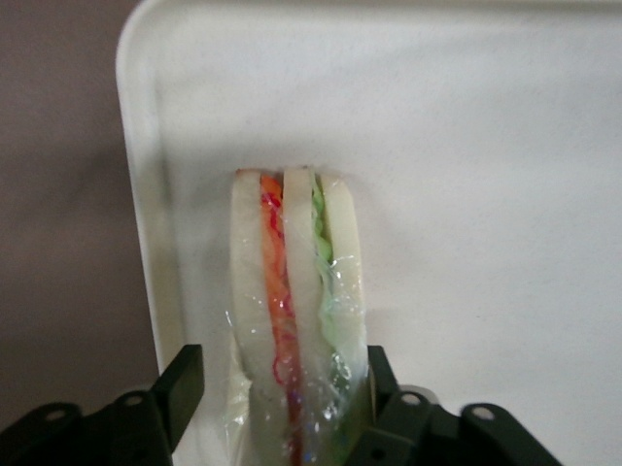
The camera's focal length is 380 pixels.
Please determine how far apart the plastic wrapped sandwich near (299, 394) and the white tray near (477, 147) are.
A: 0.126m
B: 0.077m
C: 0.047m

A

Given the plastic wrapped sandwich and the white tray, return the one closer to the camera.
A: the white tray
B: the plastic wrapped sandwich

B

